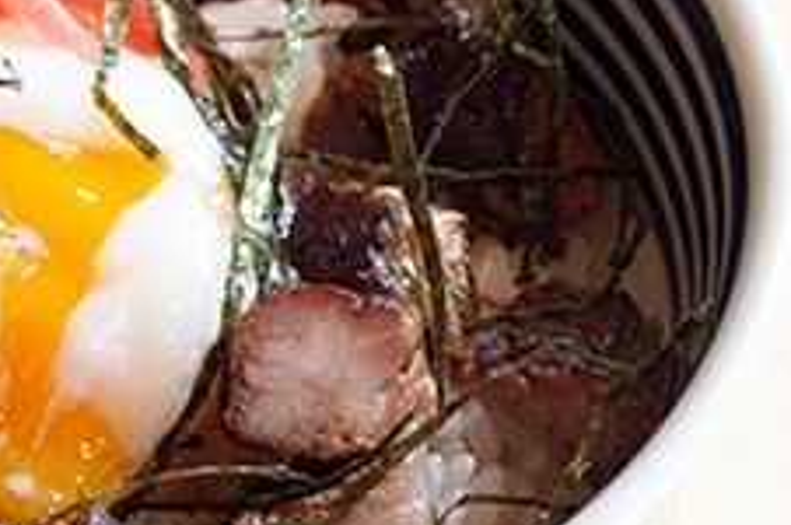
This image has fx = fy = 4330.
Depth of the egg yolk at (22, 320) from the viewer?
14.7 inches

